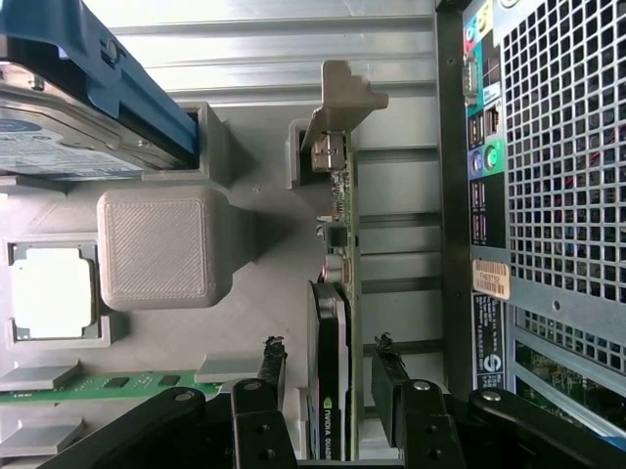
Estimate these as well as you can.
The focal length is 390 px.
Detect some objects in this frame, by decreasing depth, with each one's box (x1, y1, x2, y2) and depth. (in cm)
1. gray plastic block: [5, 312, 127, 352]; 21.7 cm
2. gray plastic block: [195, 357, 260, 383]; 21.4 cm
3. gray plastic block: [0, 419, 83, 458]; 21.3 cm
4. green RAM module: [0, 371, 221, 405]; 21.3 cm
5. gray plastic block: [0, 362, 79, 392]; 20.6 cm
6. gray plastic block: [143, 103, 233, 187]; 19.9 cm
7. gray plastic block: [0, 175, 67, 195]; 19.3 cm
8. gray plastic block: [98, 186, 254, 311]; 8.7 cm

